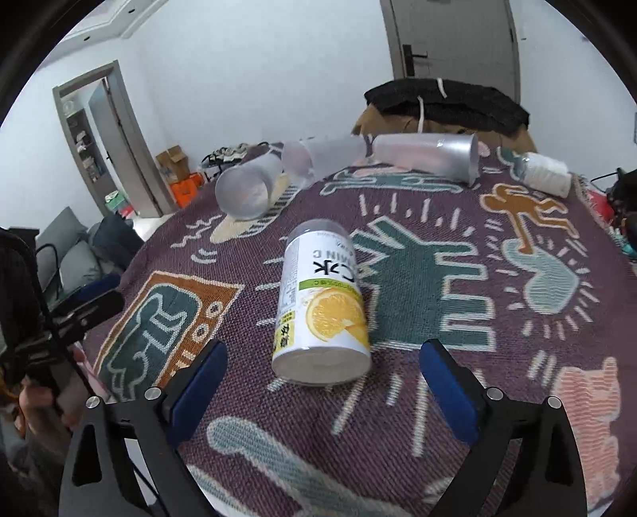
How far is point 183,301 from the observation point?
25.4 cm

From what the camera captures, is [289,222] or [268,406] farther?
[289,222]

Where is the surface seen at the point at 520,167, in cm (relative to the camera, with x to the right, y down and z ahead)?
(37.2, -19.9, 31.5)

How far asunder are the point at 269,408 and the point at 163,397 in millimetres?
113

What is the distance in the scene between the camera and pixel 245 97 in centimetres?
150.7

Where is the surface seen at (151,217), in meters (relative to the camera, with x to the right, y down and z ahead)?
(-2.235, -0.726, 2.577)

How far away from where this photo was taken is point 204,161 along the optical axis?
1786 mm

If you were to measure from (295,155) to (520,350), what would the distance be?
39.4 cm

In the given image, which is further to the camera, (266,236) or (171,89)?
(171,89)

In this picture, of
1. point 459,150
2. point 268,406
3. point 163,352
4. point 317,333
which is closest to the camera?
point 317,333

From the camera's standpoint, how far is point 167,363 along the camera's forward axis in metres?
0.198

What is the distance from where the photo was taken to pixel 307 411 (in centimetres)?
15.3

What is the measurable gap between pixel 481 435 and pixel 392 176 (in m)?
0.392

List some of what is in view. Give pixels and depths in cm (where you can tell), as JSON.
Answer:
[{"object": "cup", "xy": [244, 190], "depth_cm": 32.5}, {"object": "orange-slice label", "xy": [325, 306], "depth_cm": 14.2}, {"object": "small white bottle", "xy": [543, 170]}, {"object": "patterned blanket", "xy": [418, 278], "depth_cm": 21.8}, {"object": "taller frosted tumbler", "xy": [426, 157], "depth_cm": 34.1}]

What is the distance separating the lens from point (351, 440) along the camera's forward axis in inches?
5.22

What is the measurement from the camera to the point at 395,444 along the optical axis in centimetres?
12.6

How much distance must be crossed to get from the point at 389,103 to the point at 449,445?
2.396 feet

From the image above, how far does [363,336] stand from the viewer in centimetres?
14.0
